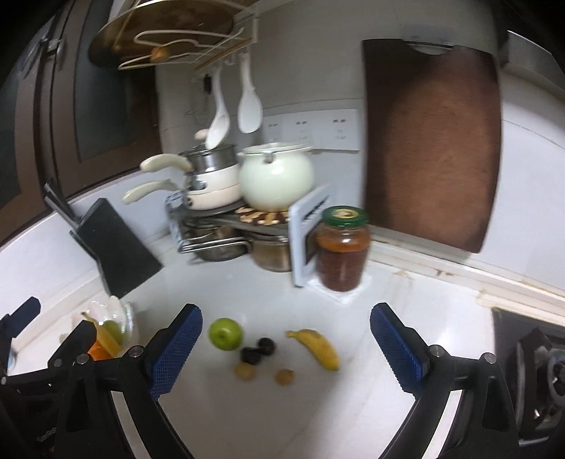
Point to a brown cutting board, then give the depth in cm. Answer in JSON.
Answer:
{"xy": [431, 141], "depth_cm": 28.2}

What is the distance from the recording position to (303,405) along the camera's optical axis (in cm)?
21.6

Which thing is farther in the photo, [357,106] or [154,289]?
[154,289]

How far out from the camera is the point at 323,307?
0.372 m

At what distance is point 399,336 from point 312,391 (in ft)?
0.730

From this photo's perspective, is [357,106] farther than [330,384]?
Yes

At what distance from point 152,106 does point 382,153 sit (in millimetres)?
653

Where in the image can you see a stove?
(530, 350)

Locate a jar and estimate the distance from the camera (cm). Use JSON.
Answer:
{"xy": [342, 247], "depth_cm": 34.6}

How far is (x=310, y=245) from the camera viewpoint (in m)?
0.401

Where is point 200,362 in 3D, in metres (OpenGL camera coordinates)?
(-0.131, -0.182, -0.278)

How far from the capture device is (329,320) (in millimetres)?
342

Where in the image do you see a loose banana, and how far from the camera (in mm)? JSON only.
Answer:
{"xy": [318, 348], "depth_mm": 272}

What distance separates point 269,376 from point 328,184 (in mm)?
384

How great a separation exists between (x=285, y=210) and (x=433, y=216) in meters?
0.288

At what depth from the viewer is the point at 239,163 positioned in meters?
0.514

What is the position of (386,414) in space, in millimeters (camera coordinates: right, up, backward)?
(124, -213, -184)

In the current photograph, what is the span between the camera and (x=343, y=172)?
44.4 cm

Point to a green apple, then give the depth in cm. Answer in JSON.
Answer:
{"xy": [225, 333], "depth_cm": 28.3}

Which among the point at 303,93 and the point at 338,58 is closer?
the point at 338,58

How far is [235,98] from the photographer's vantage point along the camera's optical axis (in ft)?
1.408

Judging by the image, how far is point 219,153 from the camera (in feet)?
1.458
